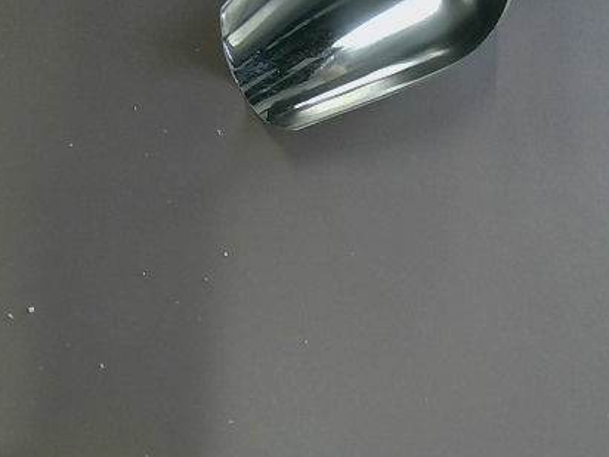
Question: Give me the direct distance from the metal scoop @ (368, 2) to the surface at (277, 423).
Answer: Approximately 8.5 inches.

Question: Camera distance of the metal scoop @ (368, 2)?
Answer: Approximately 12.8 inches.

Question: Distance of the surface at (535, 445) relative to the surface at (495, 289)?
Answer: Approximately 3.4 inches.

